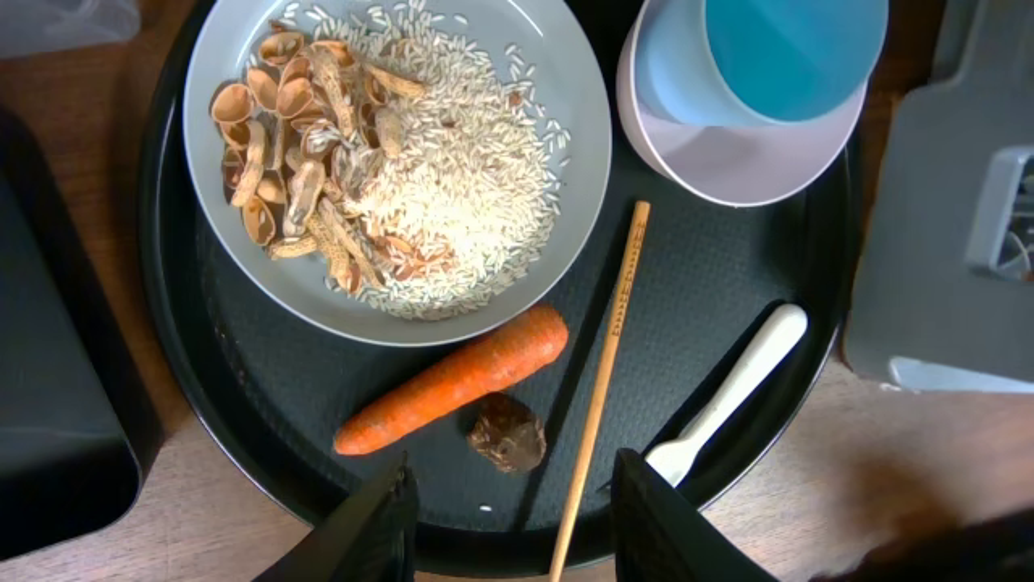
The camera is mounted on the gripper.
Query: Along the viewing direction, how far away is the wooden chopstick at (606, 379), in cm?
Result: Its depth is about 28.4 cm.
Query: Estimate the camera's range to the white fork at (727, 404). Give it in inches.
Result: Looks like 12.2 in.
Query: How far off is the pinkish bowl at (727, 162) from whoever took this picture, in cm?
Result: 25.8 cm.
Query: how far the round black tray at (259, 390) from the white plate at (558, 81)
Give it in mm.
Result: Looks like 212 mm.
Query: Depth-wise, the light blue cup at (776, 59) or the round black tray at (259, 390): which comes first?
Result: The light blue cup is nearer.
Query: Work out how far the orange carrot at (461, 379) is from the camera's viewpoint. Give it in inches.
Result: Close to 10.1 in.
